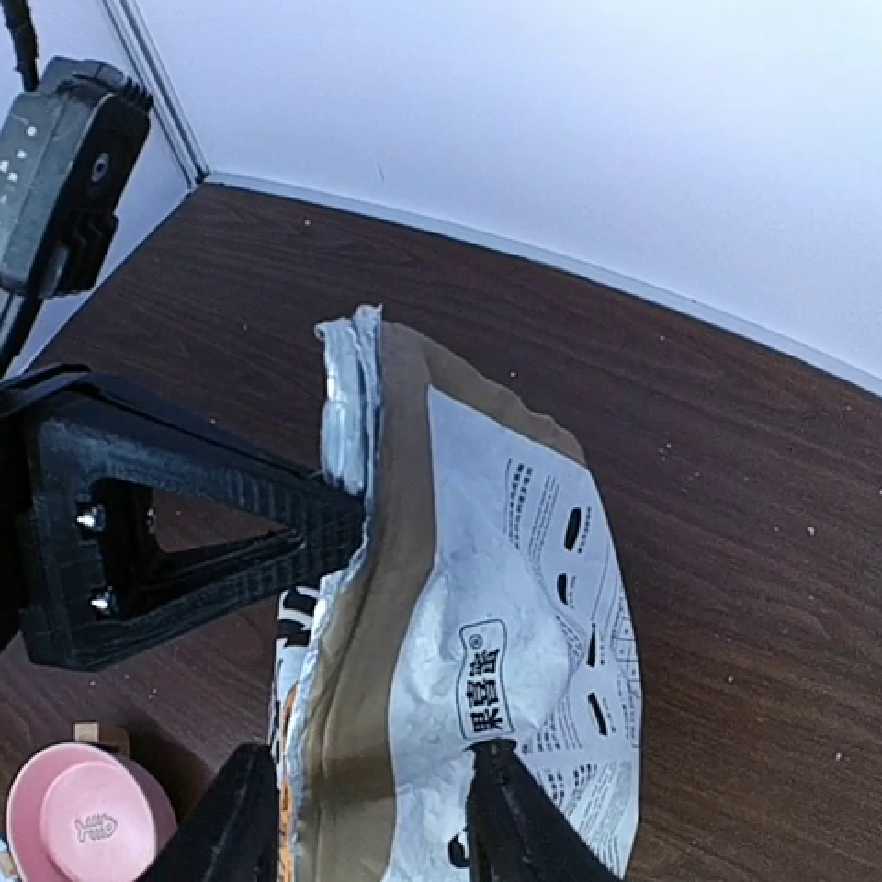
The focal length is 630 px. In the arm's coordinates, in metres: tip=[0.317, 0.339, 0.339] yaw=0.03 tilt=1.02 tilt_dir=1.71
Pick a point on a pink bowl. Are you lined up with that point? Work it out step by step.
Pink bowl: pixel (89, 816)
Where the gripper would land, going straight down: (462, 795)
Error right in the image ≈ -0.265 m
Error up in the image ≈ -0.027 m
Image right, in the arm's axes = (cos(yaw), sin(yaw)) = (cos(0.03), sin(0.03)) = (1.000, 0.030)
Image up, in the arm's axes = (-sin(yaw), cos(yaw)) = (-0.030, 1.000)
Move = error right × image right + error up × image up = -0.265 × (1.000, 0.030) + (-0.027) × (-0.030, 1.000) = (-0.264, -0.035) m
Target = tip + move = (0.317, 0.339) + (-0.264, -0.035) = (0.053, 0.304) m
Distance to move = √((-0.264)² + (-0.035)²) = 0.266 m
Lined up (within 0.02 m)? 0.266 ≥ 0.02, so no
